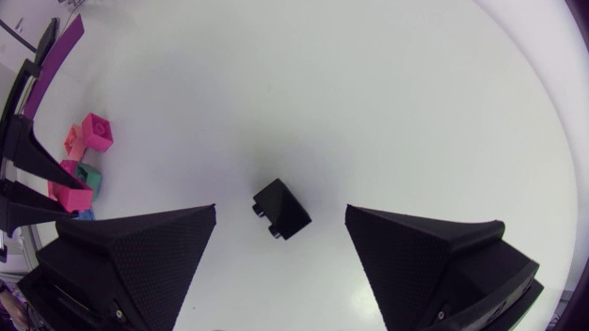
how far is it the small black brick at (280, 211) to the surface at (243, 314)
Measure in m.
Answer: The segment joining the small black brick at (280, 211) and the surface at (243, 314) has a length of 0.099m.
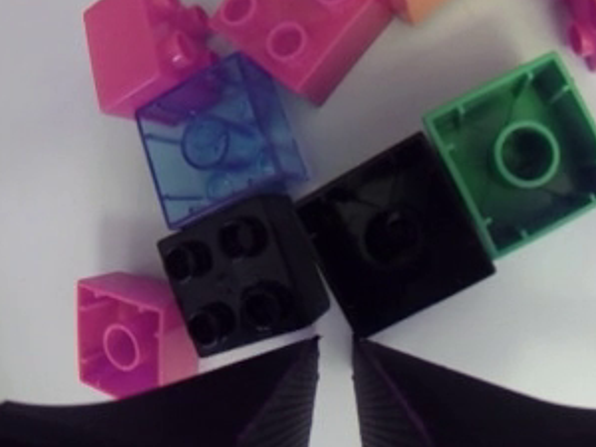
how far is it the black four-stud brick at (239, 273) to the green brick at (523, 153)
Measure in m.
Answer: The segment joining the black four-stud brick at (239, 273) and the green brick at (523, 153) has a length of 0.068m.
